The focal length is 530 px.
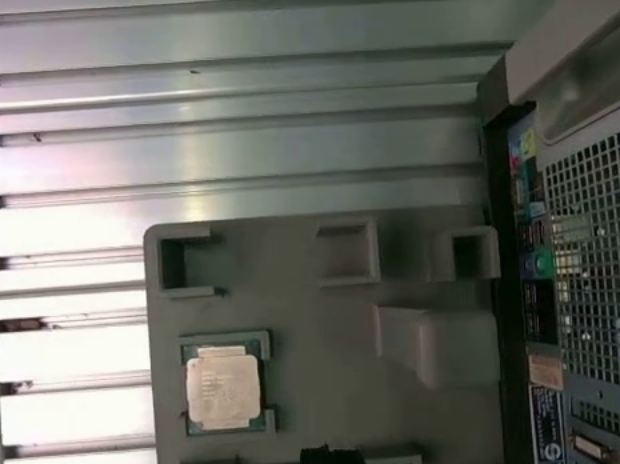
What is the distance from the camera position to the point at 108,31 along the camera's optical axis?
349mm

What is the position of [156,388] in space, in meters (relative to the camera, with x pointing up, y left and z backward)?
(-0.097, 0.095, -0.319)

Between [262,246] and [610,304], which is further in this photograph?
[262,246]

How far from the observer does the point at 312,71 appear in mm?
353

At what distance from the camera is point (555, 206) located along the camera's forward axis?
28.3cm

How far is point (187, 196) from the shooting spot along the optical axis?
1.115 feet

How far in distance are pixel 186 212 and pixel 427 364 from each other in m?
0.200

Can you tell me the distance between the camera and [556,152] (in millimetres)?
280

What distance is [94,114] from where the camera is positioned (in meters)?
0.343

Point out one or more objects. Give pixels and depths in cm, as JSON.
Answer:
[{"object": "tray", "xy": [327, 344], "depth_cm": 32.7}]

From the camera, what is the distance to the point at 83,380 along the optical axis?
324mm

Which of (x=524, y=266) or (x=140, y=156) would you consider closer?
(x=524, y=266)

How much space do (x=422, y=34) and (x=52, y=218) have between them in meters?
0.269

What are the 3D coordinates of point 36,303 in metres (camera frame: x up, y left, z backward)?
(-0.045, 0.174, -0.328)

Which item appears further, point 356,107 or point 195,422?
point 356,107

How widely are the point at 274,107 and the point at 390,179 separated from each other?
8.9 centimetres

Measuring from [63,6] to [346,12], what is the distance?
0.607 feet

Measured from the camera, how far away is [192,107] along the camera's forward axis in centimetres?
34.7
